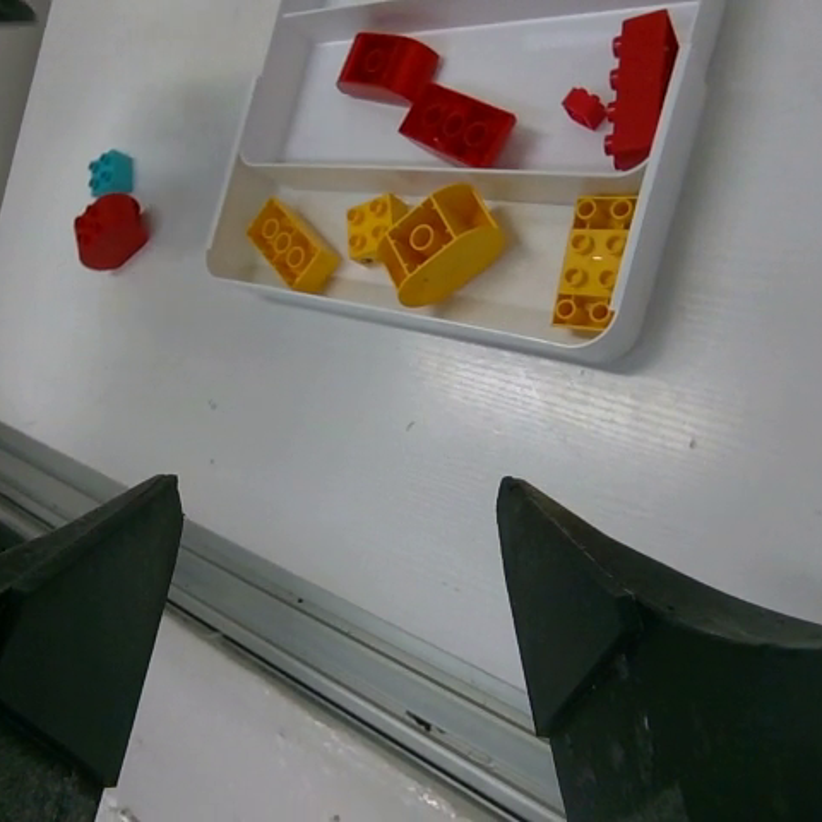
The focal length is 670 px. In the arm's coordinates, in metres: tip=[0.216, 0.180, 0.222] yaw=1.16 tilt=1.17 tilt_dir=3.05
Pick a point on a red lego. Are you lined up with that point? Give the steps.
Red lego: at (387, 67)
Where the gripper would land if lowered vertically: (613, 515)
Gap right in the picture ~ -0.102 m
Gap up in the picture ~ 0.258 m
Picture right, in the arm's axes = (cos(yaw), sin(yaw)) = (cos(1.16), sin(1.16)) = (0.399, 0.917)
Picture up, in the arm's axes = (-sin(yaw), cos(yaw)) = (-0.917, 0.399)
Move = gap right * picture right + gap up * picture up = -0.102 * (0.399, 0.917) + 0.258 * (-0.917, 0.399) = (-0.277, 0.009) m
New position = tip + move = (0.216, 0.180) + (-0.277, 0.009) = (-0.061, 0.189) m
Length of the move = sqrt((-0.277)**2 + 0.009**2) = 0.277 m
Lined up (within 0.02 m)? 0.277 >= 0.02, so no
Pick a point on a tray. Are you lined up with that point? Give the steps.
Tray: at (322, 149)
Where the gripper would land if lowered vertically: (613, 515)
Gap right in the picture ~ -0.167 m
Gap up in the picture ~ 0.237 m
Picture right, in the arm's axes = (cos(yaw), sin(yaw)) = (cos(1.16), sin(1.16)) = (0.399, 0.917)
Picture up, in the arm's axes = (-sin(yaw), cos(yaw)) = (-0.917, 0.399)
Move = gap right * picture right + gap up * picture up = -0.167 * (0.399, 0.917) + 0.237 * (-0.917, 0.399) = (-0.284, -0.059) m
New position = tip + move = (0.216, 0.180) + (-0.284, -0.059) = (-0.068, 0.121) m
Length of the move = sqrt((-0.284)**2 + (-0.059)**2) = 0.290 m
Lined up (within 0.02 m)? 0.290 >= 0.02, so no
